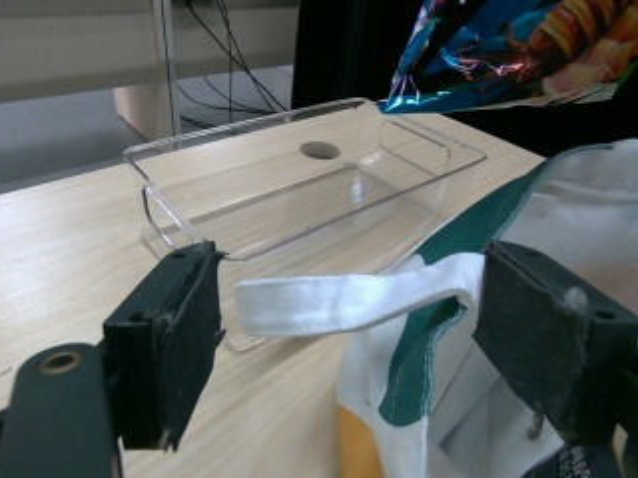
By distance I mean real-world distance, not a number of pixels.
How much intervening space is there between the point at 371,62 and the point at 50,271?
4.222 feet

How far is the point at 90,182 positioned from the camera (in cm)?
41.4

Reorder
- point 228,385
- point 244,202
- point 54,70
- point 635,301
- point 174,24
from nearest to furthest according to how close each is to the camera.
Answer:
point 228,385
point 635,301
point 244,202
point 54,70
point 174,24

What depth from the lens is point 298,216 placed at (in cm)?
40.8

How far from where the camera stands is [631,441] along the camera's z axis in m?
0.06

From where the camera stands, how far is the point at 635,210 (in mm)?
280

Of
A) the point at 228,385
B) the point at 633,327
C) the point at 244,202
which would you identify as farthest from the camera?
the point at 244,202

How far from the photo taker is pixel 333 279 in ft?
0.56

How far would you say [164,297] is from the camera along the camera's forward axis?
0.233ft

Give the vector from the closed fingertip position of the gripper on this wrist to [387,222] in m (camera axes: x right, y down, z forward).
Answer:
(0.056, -0.024, 0.299)

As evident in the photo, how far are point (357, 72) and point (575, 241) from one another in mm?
1242

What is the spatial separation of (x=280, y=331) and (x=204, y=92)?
7.054 ft

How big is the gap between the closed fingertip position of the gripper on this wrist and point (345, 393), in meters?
0.11

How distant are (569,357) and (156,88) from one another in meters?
1.76

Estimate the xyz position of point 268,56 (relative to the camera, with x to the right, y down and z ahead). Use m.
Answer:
(-0.208, -0.746, 1.765)

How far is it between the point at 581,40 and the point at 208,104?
84.85 inches

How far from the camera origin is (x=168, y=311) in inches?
2.72

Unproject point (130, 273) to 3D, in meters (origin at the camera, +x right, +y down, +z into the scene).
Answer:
(-0.141, 0.026, 0.322)

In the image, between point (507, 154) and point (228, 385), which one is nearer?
point (228, 385)

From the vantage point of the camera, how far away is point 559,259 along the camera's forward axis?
290 mm

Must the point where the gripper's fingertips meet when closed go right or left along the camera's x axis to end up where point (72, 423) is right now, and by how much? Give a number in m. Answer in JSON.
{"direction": "left", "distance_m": 0.038}

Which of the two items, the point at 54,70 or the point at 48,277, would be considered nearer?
the point at 48,277

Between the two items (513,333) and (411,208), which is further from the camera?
(411,208)

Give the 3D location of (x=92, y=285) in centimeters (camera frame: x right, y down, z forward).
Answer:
(-16.2, 3.4, 30.8)

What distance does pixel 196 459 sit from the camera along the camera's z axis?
221 mm

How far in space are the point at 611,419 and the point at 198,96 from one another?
228.6 centimetres

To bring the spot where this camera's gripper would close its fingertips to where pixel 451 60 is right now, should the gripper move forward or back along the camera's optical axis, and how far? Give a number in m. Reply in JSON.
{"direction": "forward", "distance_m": 0.059}
